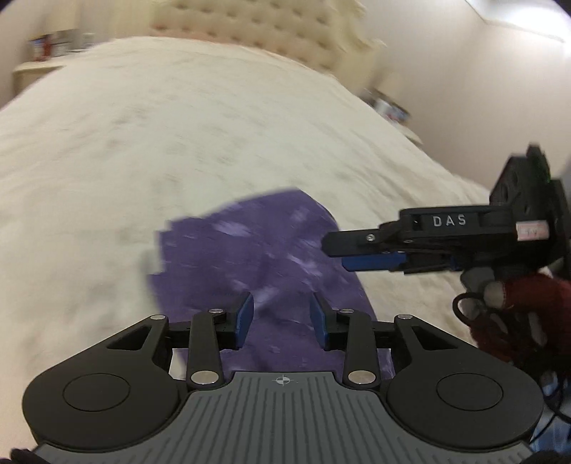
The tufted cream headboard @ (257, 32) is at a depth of 1199 mm.
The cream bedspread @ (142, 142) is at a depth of 390 mm.
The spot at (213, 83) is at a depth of 727 mm.
